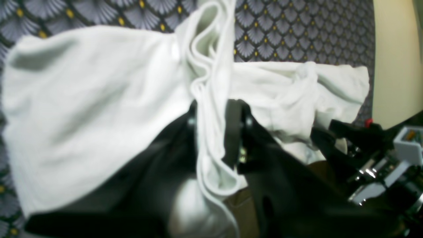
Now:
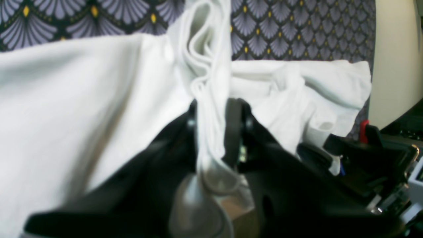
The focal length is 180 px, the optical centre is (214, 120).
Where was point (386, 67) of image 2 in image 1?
[387, 74]
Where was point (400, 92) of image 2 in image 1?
[403, 97]
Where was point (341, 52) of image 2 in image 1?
[345, 59]
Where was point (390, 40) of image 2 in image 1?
[390, 51]
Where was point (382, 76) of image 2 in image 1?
[383, 81]
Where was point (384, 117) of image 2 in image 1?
[387, 119]
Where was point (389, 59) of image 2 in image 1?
[389, 68]
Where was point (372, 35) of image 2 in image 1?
[372, 47]
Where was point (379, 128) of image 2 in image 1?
[382, 127]
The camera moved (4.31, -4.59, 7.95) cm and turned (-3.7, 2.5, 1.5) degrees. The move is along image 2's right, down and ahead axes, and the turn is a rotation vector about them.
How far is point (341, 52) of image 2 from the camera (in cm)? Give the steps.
In image 1: (345, 59)
Lens distortion: small
Without the rotation = (345, 59) rotated by (3.7, -2.5, -1.5) degrees = (335, 44)
Shift in y = 44 - 52 = -8 px, too small to triangulate
Depth by eye ≈ 29.7 cm
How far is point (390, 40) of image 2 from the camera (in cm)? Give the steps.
In image 1: (390, 51)
Lens distortion: small
Without the rotation = (390, 51) rotated by (3.7, -2.5, -1.5) degrees = (378, 36)
Shift in x = 378 - 390 = -12 px
Pixels from centre = 378 - 214 = 164 px
Depth = (focal length × move right - pixels from centre × move ahead) / shift = (180 × 4.31 - 164 × 7.95) / (-12) = (775.8 - 1303.8) / (-12) = -528 / (-12) = 44.0 cm
